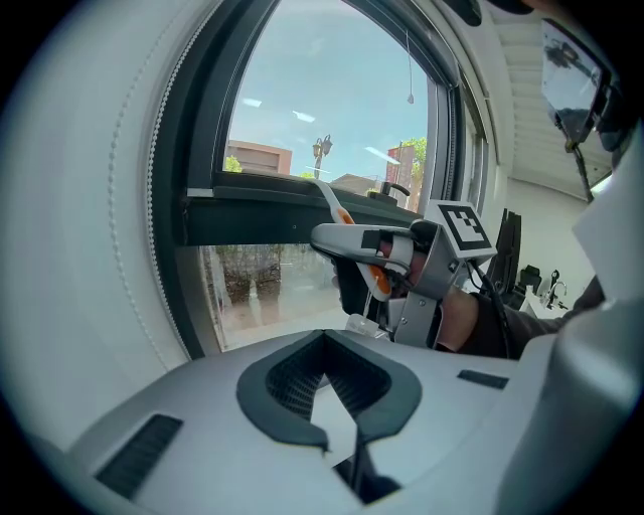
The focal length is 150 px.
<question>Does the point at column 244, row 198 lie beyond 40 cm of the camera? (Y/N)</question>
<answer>N</answer>
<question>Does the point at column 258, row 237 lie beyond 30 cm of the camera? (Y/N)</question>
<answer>N</answer>
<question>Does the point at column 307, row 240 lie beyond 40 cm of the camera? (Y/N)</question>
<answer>N</answer>
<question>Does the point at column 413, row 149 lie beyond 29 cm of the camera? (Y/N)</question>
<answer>Y</answer>
